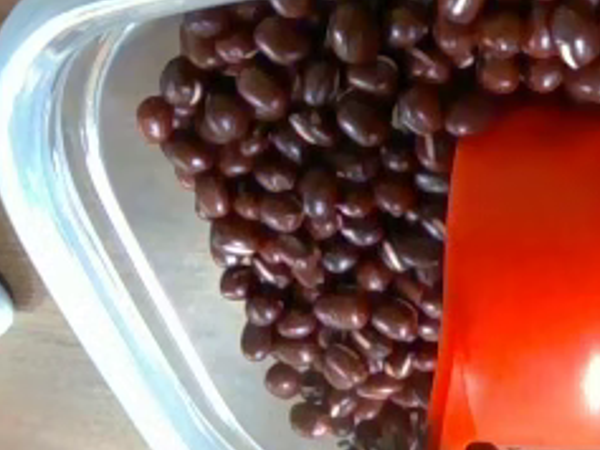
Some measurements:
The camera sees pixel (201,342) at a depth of 0.142 meters.
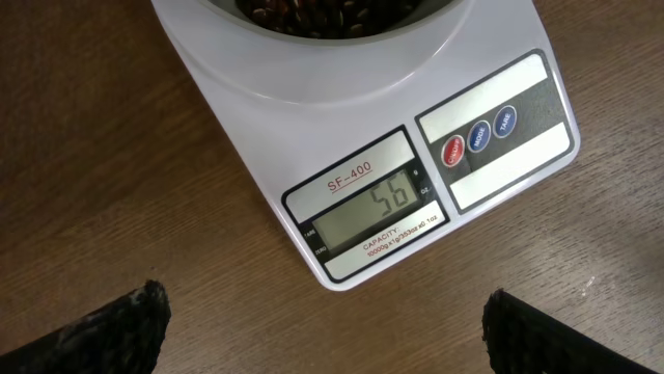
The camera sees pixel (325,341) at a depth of 0.194 meters.
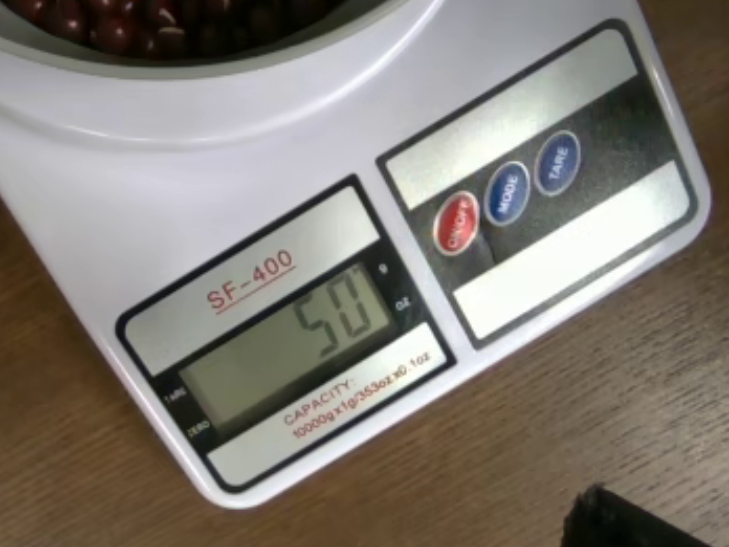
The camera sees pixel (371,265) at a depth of 0.169 meters.
